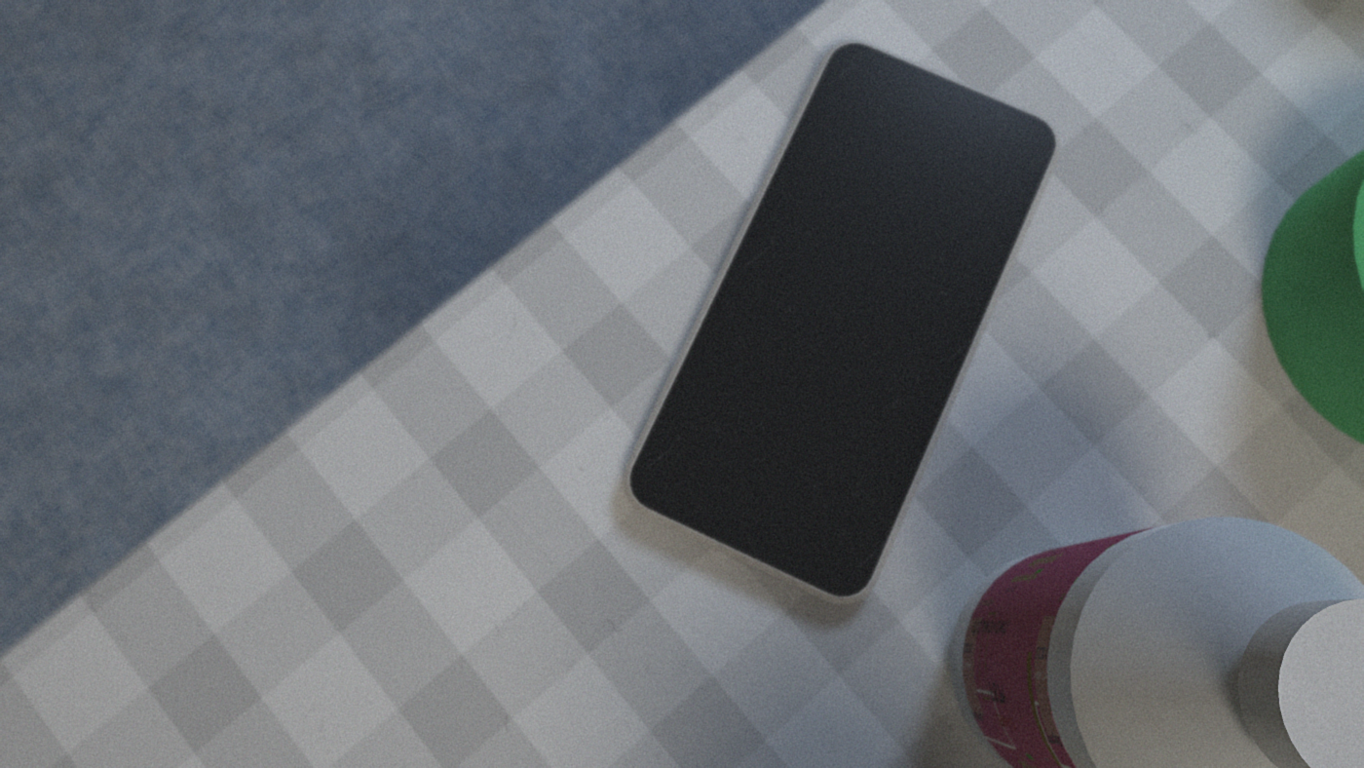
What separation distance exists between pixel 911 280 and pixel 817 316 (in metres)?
0.029

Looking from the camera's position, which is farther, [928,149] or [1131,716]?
[928,149]

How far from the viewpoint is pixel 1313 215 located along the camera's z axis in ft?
1.042

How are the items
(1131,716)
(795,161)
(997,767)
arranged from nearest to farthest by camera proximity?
(1131,716) → (997,767) → (795,161)

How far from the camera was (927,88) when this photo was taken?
1.128ft

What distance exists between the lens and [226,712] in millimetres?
315

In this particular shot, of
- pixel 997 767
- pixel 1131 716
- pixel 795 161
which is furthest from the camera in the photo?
pixel 795 161

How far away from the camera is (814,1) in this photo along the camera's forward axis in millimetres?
1267

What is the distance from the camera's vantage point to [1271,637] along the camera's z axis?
18.1 cm

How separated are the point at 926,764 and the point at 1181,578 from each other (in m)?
0.125

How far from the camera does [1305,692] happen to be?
0.174m

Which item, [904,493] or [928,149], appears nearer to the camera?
[904,493]

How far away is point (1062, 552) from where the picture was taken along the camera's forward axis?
0.275 metres

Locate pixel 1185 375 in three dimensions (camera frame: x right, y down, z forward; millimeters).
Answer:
(146, -2, 334)

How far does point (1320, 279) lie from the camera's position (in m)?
0.307

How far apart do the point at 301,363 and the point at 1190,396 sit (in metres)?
1.009

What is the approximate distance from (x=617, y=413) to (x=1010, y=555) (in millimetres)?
118

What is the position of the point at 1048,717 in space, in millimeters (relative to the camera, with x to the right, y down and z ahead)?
(74, 68, 233)

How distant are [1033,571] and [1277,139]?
0.170 meters

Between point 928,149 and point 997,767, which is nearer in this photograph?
point 997,767

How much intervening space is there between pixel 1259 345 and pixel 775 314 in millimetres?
142

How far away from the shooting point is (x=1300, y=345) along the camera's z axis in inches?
12.67

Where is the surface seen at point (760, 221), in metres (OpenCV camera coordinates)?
(0.023, -0.047, 0.335)
